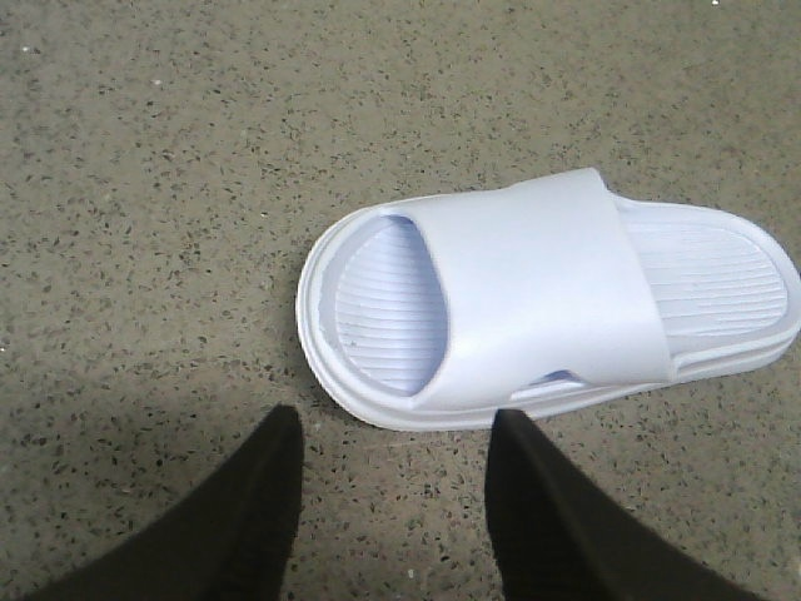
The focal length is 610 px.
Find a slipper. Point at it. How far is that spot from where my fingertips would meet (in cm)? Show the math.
Where the fingertips would meet: pixel (399, 451), depth ≈ 11.6 cm
Slipper: pixel (552, 294), depth ≈ 22.2 cm
Forward = object depth − fingertip depth = 22.2 − 11.6 = 10.6 cm
Right of the fingertips ≈ 5.5 cm
Down from the fingertips ≈ -2.6 cm
Total distance = √(forward² + right² + down²) = √(10.6² + 5.5² + (-2.6)²) = 12.2 cm
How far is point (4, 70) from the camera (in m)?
0.26
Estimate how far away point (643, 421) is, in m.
0.27
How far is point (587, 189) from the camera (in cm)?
24.7
